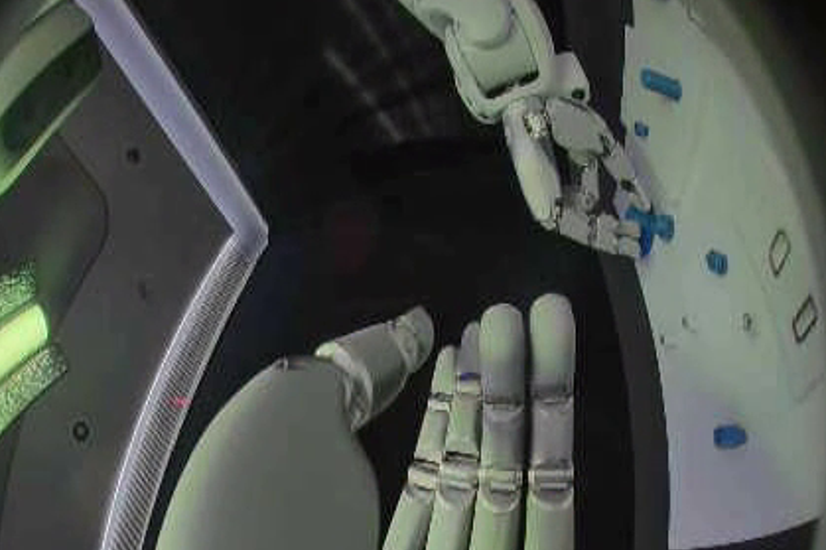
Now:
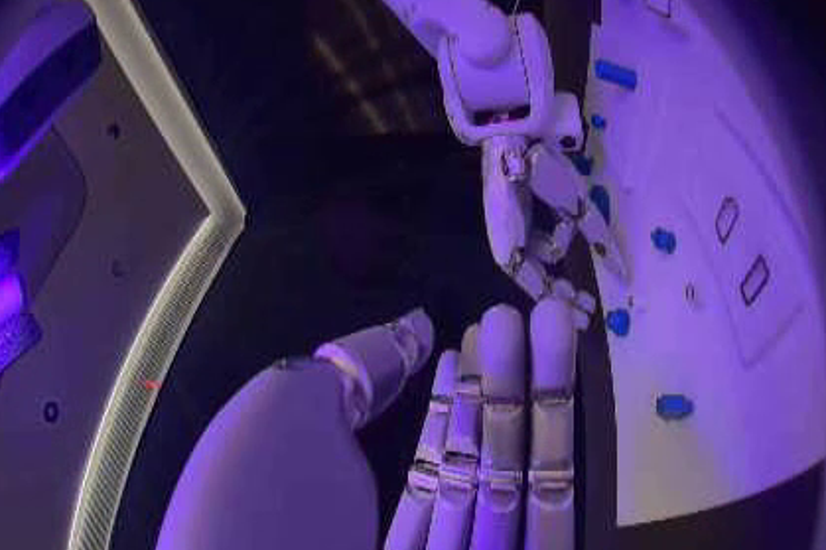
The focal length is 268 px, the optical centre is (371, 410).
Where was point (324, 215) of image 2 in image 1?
[348, 228]
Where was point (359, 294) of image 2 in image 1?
[390, 308]
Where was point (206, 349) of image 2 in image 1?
[234, 367]
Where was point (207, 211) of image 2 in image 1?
[231, 230]
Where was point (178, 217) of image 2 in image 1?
[201, 237]
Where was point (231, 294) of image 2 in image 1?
[258, 311]
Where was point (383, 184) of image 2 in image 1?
[407, 193]
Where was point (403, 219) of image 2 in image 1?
[430, 229]
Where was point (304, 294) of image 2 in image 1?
[333, 310]
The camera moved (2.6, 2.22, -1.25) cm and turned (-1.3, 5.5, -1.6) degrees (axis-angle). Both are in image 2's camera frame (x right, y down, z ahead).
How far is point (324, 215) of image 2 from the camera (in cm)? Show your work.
Match in image 1: (348, 228)
Lens distortion: too large to triangulate
Depth ≈ 105.9 cm
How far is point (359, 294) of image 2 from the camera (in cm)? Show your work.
Match in image 1: (390, 308)
Lens distortion: too large to triangulate
Depth ≈ 82.5 cm
